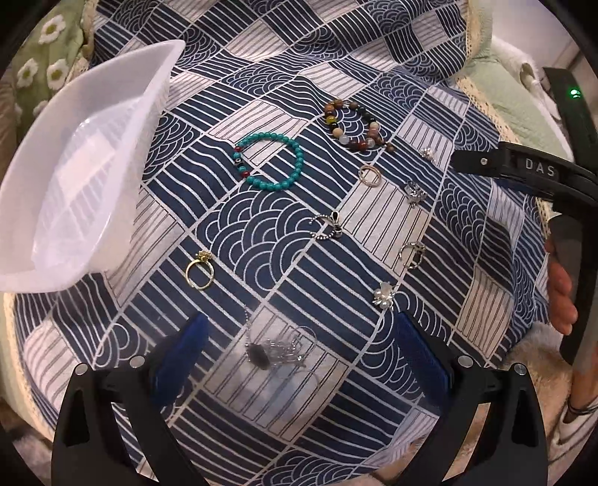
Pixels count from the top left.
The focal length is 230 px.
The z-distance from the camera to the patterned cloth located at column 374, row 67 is 11.0 inches.
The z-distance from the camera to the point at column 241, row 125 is 7.6 inches.
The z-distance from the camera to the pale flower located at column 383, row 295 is 5.8 inches.
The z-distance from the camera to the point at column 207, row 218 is 6.3 inches.
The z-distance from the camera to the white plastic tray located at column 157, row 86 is 4.6 inches.
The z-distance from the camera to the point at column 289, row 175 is 7.1 inches.
